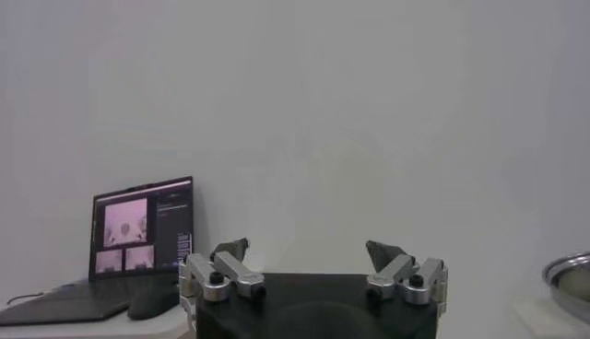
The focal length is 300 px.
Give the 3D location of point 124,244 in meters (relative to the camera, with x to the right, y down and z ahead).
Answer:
(-0.481, 0.207, 0.844)

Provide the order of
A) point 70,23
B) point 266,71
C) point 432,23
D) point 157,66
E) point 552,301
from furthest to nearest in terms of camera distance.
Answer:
point 70,23 → point 157,66 → point 266,71 → point 432,23 → point 552,301

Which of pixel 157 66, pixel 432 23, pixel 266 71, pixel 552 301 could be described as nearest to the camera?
pixel 552 301

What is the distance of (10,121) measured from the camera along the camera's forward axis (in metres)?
1.096

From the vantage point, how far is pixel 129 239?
840mm

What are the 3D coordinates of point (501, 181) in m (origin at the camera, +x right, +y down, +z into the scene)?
(0.416, 0.021, 0.608)

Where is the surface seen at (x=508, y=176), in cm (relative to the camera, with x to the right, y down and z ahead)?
(42.7, 1.1, 60.5)

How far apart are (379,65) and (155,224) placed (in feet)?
2.312

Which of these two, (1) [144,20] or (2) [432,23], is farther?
(1) [144,20]

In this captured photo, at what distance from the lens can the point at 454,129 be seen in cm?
64.4

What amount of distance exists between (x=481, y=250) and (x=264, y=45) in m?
0.705

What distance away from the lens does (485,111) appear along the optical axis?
62.8cm

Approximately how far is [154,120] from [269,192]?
429mm

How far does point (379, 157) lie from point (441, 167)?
0.131 meters

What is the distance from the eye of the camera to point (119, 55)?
0.959 m

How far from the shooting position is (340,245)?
704 mm

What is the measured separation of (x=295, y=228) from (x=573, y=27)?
0.708m

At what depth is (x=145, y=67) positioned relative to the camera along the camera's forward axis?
0.923m

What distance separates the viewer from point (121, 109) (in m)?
0.940

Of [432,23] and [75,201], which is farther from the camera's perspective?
[75,201]

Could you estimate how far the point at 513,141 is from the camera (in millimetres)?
606

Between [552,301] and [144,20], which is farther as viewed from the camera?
[144,20]

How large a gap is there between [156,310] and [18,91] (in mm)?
1112
